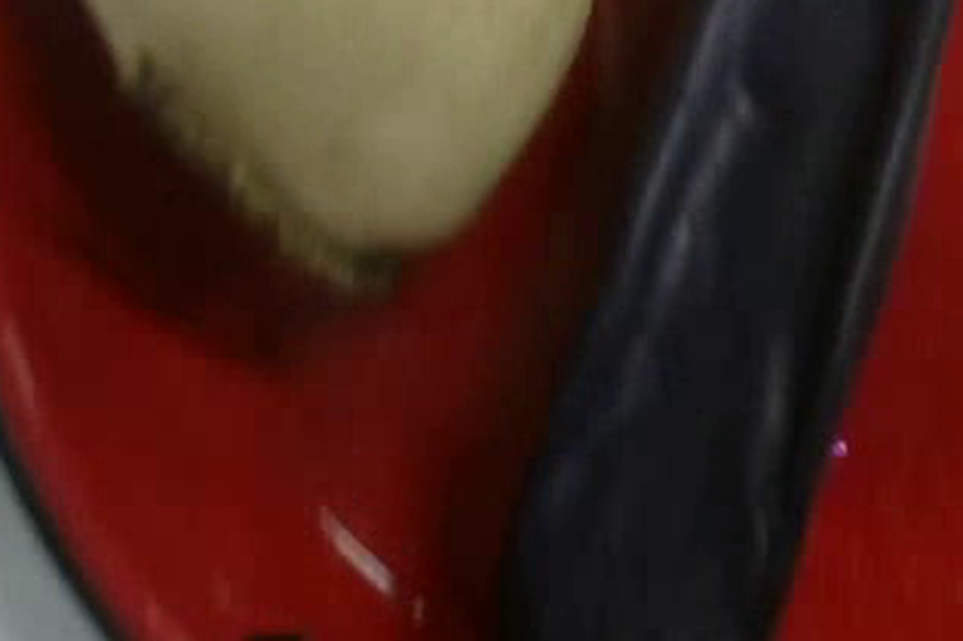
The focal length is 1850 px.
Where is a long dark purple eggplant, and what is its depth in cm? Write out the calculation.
Position in the image: (657, 535)
Edge pixels: (647, 154), (899, 234)
Apparent size = sqrt((899 - 647)^2 + (234 - 154)^2) = 264 px
Real size: about 3.4 cm
Depth = focal length * real size / apparent size = 1850 * 3.4 / 264 = 23.8 cm
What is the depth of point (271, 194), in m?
0.224
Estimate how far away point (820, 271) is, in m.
0.240
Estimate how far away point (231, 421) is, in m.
0.254
